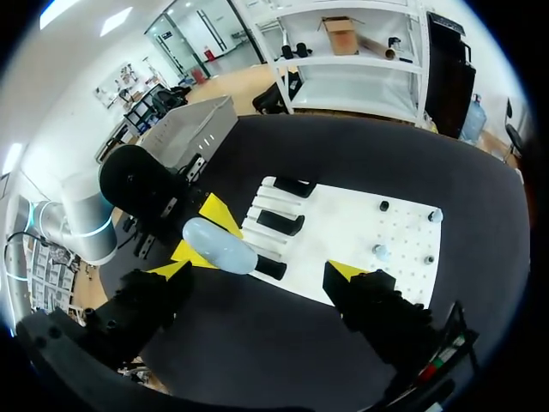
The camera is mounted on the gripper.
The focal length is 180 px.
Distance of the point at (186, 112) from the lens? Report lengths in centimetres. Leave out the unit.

53.4

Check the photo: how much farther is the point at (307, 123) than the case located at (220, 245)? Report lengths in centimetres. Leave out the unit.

24.4

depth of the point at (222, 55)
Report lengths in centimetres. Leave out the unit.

292.7

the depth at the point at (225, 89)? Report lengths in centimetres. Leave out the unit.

259.3

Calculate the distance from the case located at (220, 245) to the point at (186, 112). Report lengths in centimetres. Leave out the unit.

59.0

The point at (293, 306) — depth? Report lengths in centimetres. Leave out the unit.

19.8

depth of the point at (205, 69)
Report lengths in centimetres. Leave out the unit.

322.6

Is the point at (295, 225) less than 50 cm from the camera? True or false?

True.

